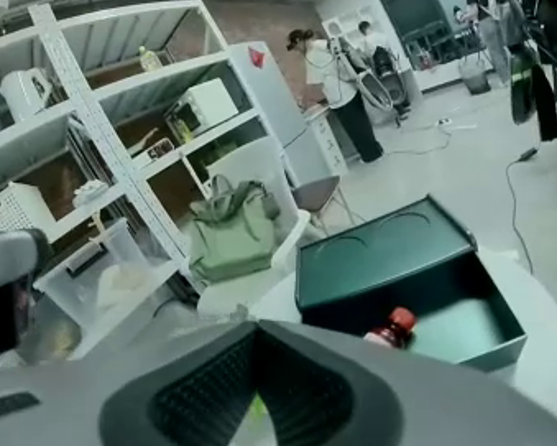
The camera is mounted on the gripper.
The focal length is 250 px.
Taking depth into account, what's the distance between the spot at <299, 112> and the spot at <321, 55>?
About 0.69 m apart.
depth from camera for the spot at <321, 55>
2.02 m or so.
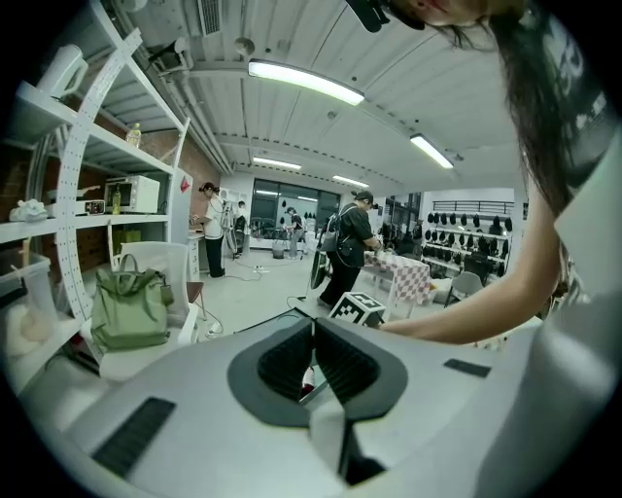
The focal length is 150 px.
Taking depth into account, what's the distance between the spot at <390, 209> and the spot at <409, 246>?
About 1.31 m apart.
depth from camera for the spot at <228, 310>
1.46 m or so.
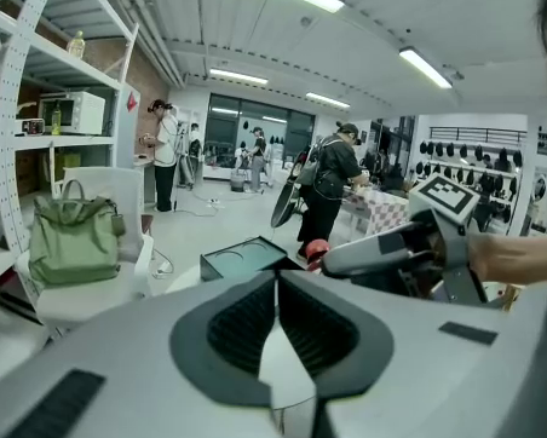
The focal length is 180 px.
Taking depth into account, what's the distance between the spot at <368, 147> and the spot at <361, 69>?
About 2.12 m apart.
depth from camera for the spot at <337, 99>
3.51 m or so.
